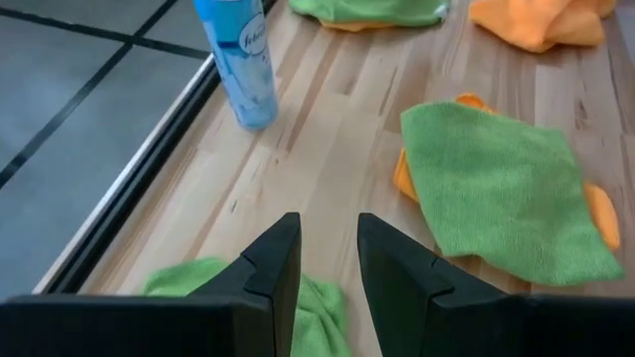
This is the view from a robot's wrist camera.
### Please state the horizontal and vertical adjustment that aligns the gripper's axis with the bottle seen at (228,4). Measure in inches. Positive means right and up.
-3, 4

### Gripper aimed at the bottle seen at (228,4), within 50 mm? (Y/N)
N

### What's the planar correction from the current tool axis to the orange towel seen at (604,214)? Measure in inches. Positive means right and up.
11, -4

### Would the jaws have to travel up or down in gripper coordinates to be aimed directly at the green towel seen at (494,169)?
down

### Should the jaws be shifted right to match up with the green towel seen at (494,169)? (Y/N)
Y

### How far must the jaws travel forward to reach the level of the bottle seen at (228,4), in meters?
0.23

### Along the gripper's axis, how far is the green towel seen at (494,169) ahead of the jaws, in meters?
0.20

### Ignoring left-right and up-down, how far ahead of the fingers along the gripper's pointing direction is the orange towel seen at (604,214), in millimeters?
195

